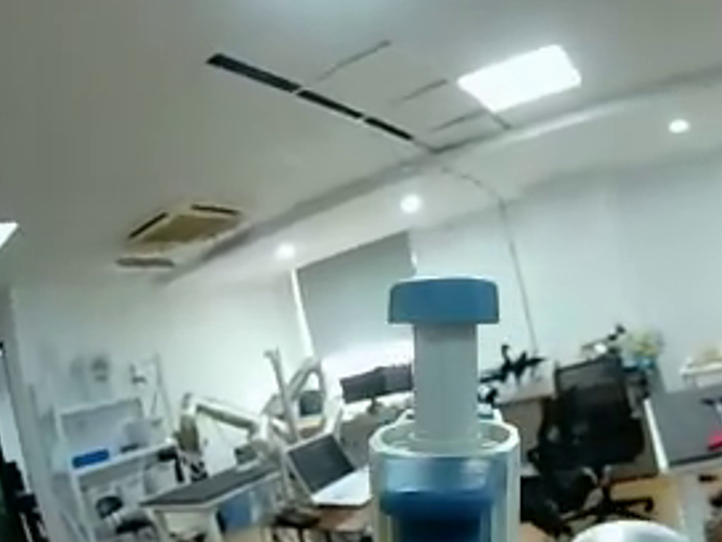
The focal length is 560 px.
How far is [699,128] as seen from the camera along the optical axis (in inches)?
153.23

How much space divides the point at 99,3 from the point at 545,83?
2381 mm

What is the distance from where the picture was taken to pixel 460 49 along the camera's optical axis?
2596 mm

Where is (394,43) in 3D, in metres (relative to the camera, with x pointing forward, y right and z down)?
(2.463, 0.122, -1.057)

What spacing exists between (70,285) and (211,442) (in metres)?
2.05

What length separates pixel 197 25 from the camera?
6.472 feet

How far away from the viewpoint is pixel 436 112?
3.36 m

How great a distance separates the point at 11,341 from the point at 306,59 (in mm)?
3666

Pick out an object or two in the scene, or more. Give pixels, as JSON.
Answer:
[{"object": "white-and-blue pipette", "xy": [441, 482]}]

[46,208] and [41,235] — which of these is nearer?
[46,208]

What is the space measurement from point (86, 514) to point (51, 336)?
62.54 inches

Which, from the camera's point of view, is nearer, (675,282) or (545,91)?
(545,91)

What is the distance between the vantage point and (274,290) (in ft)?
22.35

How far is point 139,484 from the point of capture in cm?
434.7

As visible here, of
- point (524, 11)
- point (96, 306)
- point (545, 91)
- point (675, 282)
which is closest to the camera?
point (524, 11)

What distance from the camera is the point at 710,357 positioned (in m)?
3.19

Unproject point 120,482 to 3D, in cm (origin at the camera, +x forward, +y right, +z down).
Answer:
(423.0, -209.2, 167.4)

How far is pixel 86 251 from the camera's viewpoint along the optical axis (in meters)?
4.20
